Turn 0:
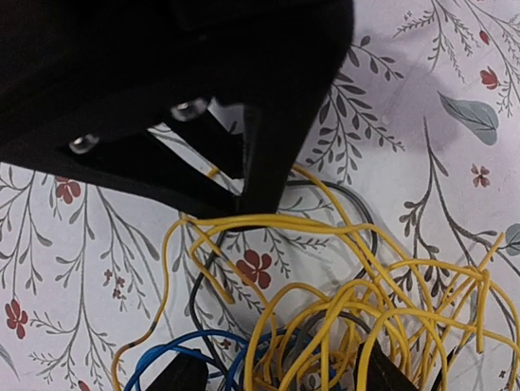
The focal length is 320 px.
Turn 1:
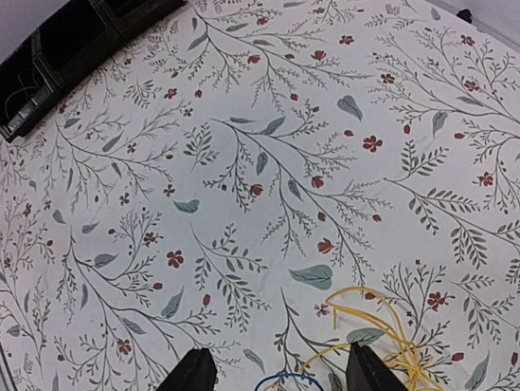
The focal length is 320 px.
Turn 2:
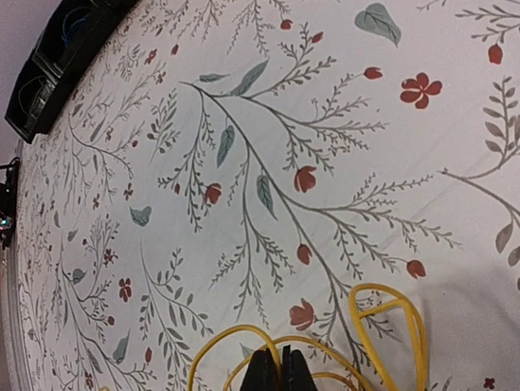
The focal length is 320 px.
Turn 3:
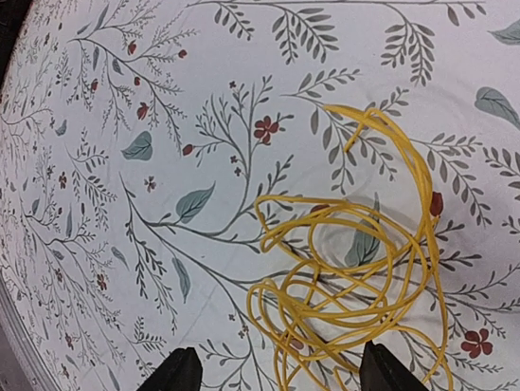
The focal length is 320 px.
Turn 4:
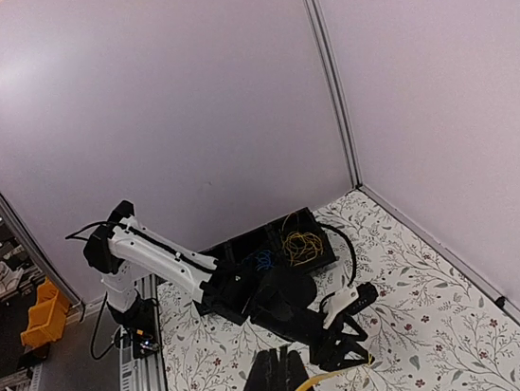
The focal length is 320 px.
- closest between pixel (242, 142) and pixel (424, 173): Pixel (424, 173)
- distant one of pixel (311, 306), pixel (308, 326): Pixel (311, 306)
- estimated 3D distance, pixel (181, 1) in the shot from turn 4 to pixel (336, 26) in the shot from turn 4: 396 millimeters
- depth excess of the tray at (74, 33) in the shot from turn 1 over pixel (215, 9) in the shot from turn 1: 71 millimeters
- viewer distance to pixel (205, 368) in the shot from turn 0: 97 millimeters
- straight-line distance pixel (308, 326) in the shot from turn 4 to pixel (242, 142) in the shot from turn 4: 575 millimeters
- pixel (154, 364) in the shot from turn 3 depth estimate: 204 millimeters
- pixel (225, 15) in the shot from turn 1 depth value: 403 millimeters
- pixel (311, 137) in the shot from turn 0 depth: 121 millimeters
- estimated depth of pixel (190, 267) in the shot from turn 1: 268 millimeters
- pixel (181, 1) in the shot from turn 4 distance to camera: 685 millimeters
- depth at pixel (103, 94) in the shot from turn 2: 312 millimeters
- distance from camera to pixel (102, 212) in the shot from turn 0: 122 millimeters
